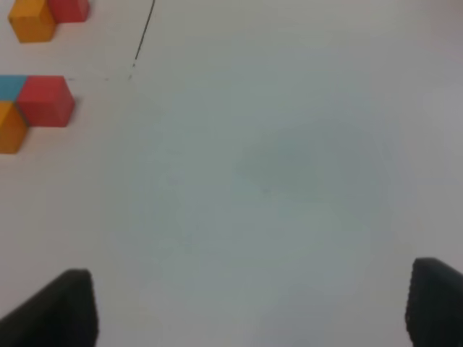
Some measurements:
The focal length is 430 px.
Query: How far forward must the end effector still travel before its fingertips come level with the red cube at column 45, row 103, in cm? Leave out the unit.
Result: 31.8
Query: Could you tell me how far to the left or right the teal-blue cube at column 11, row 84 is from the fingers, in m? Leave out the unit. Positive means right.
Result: -0.219
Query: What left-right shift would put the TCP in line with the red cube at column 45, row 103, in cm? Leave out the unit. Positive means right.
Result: -18.0
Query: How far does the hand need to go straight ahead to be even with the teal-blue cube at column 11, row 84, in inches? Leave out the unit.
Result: 13.3
